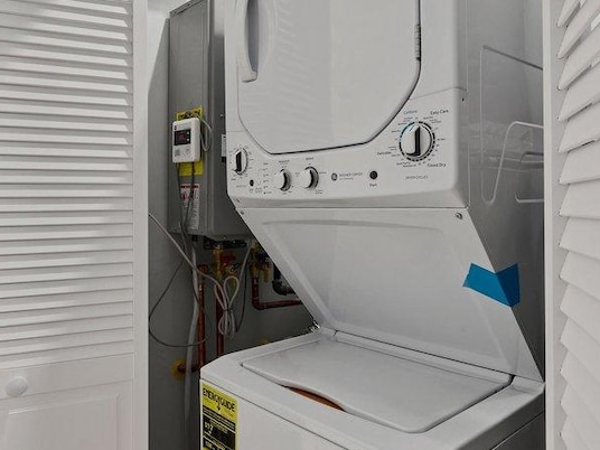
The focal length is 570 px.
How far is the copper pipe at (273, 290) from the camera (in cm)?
240.2
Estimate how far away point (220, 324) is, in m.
2.266
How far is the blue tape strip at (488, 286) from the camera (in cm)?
121.2
